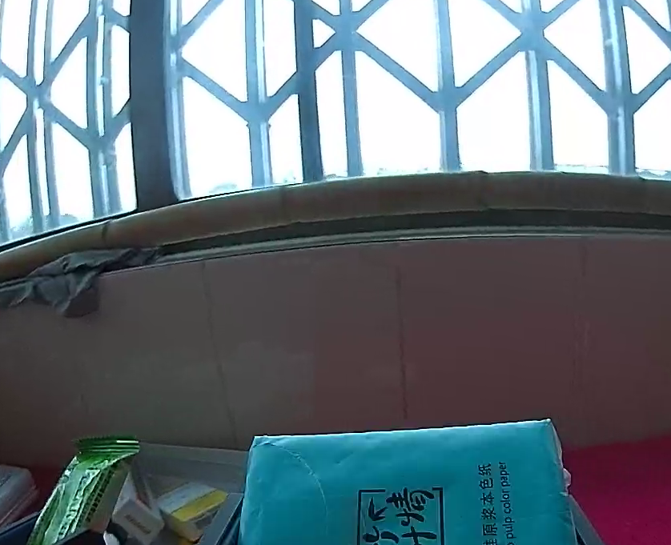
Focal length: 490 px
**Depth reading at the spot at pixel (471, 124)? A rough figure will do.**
27 inches

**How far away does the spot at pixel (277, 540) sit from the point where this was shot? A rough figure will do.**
3 inches

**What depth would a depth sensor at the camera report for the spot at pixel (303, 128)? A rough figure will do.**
25 inches

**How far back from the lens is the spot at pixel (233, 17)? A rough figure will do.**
26 inches

